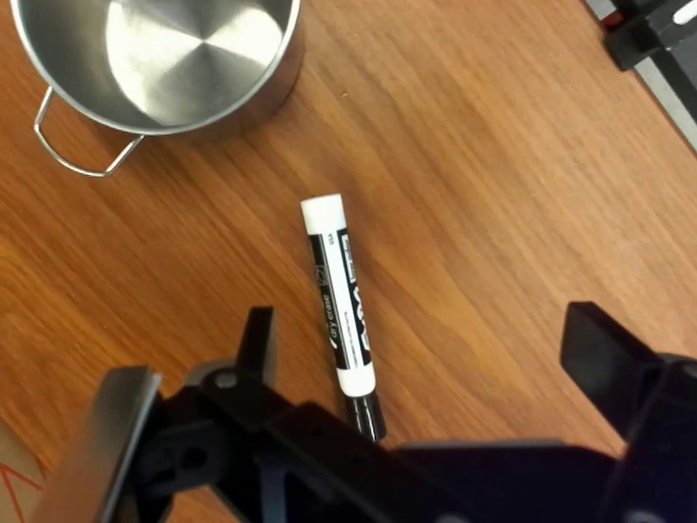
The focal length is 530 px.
**The pot located at <173, 80> — depth?**
23.7 centimeters

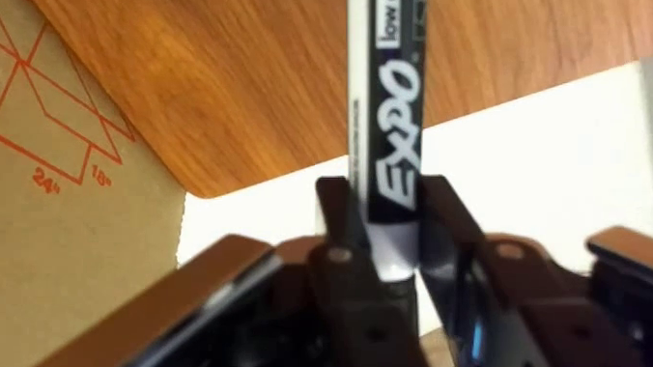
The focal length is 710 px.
**The marker located at <389, 16> — depth?**
15.3 centimeters

